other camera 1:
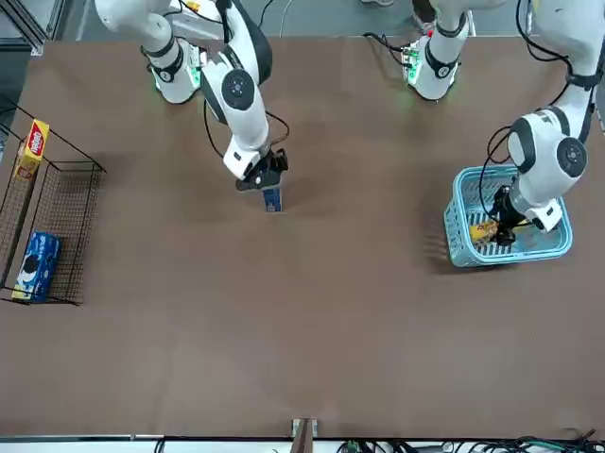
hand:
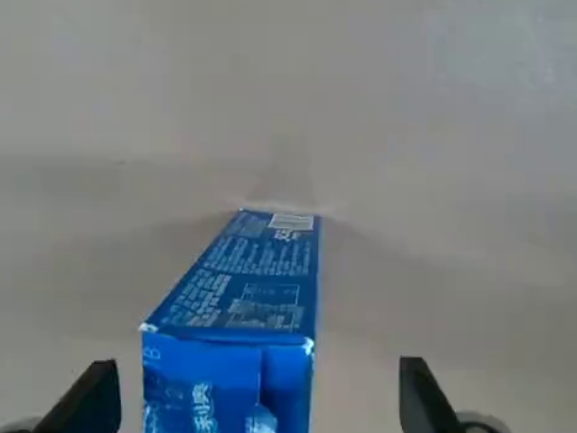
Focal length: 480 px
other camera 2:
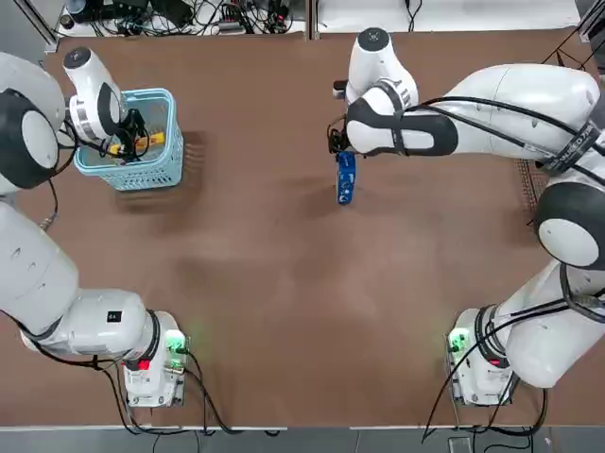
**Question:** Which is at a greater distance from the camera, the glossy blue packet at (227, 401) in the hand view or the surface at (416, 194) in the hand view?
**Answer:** the surface at (416, 194) in the hand view

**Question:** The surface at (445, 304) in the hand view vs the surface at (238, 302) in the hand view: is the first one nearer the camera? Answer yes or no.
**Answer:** no

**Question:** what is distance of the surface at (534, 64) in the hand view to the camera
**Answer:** 11.2 in

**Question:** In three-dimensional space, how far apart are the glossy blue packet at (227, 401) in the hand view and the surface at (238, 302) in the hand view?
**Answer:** 1.4 in

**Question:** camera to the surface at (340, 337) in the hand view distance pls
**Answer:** 12.9 in

